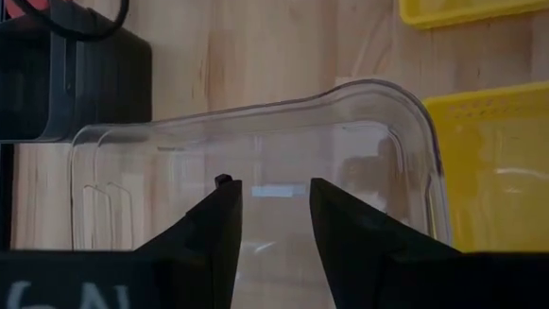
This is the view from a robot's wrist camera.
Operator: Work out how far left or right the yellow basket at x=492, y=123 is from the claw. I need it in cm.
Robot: Close to 17.8 cm to the right.
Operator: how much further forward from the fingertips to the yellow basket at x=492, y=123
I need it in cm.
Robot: About 13.3 cm, forward only.
